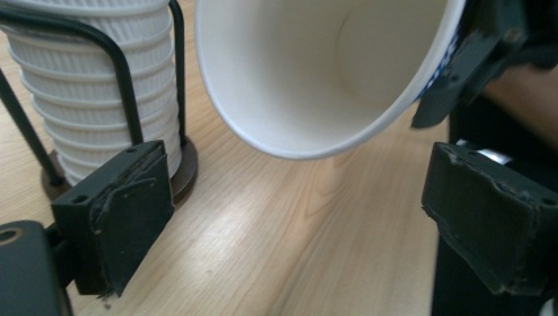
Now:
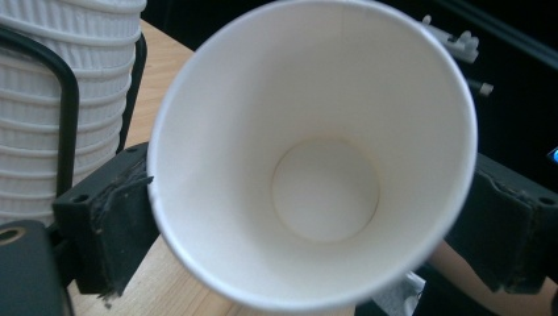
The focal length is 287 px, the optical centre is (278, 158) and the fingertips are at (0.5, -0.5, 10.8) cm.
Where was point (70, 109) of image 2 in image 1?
[125, 82]
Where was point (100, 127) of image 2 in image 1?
[156, 95]
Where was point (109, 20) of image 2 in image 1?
out of view
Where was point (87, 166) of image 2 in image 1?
[155, 134]
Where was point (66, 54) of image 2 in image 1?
[109, 29]
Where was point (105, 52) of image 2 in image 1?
[142, 19]
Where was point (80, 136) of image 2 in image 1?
[141, 106]
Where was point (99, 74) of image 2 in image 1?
[141, 43]
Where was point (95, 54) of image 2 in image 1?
[133, 24]
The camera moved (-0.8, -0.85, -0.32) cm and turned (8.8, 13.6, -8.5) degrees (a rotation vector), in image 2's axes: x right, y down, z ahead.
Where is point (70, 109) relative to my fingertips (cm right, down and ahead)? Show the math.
In image 1: (125, 82)
Lens distortion: small
Without the rotation = (125, 82) rotated by (-8.8, -13.6, 8.5) degrees = (44, 89)
Parallax in x = 44 - 70 = -26 px
Pixels from centre = 44 - 278 = -234 px
Depth = (focal length * move right - pixels from centre * move ahead) / parallax = (287 * (-0.8) - (-234) * (-0.32)) / (-26) = (-229.6 - 74.88) / (-26) = -304.48 / (-26) = 11.7 cm
Right of the camera = (x - centre x) * depth / focal length = (70 - 278) * 11.7 / 287 = -8.5 cm
Down from the camera = (y - centre y) * depth / focal length = (109 - 158) * 11.7 / 287 = -2.0 cm
Offset = (right, down, depth) - fingertips = (-8.5, -2.0, 11.7) - (0.5, -0.5, 10.8) = (-9.0, -1.5, 0.9) cm
Between the fingers? no
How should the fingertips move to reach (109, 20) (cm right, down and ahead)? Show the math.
In image 1: out of view, so can't triangulate
Depth ≈ 12.2 cm
Right of the camera = (x - centre x) * depth / focal length = (109 - 278) * 12.2 / 287 = -7.2 cm
Down from the camera = (y - centre y) * depth / focal length = (20 - 158) * 12.2 / 287 = -5.9 cm
Offset = (right, down, depth) - fingertips = (-7.2, -5.9, 12.2) - (0.5, -0.5, 10.8) = (-7.7, -5.4, 1.4) cm
Between the fingers? no
